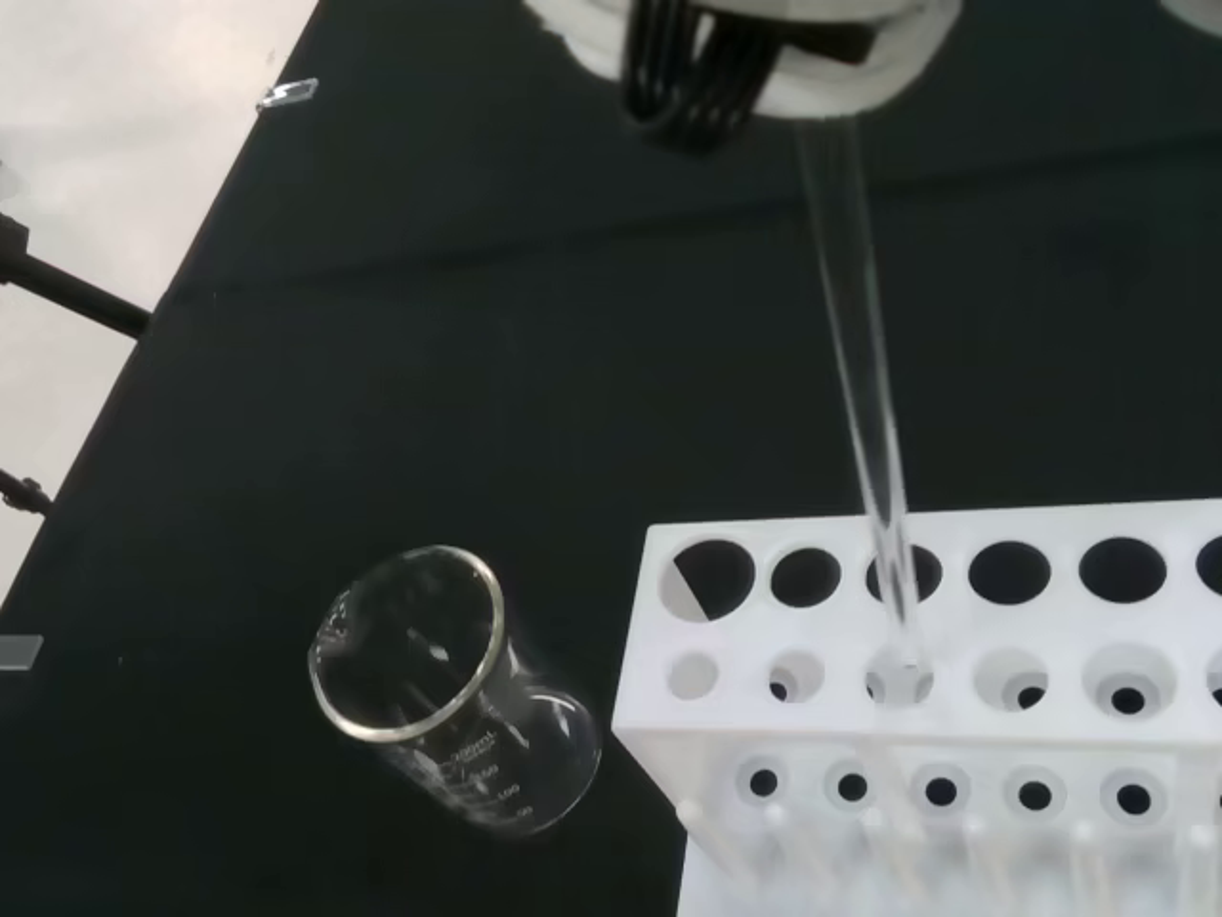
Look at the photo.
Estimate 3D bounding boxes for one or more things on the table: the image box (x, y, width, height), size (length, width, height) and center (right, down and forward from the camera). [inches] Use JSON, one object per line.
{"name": "clear glass beaker", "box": [309, 546, 292, 291], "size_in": [2.7, 2.6, 3.9], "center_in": [-1.9, 3.4, 16.3]}

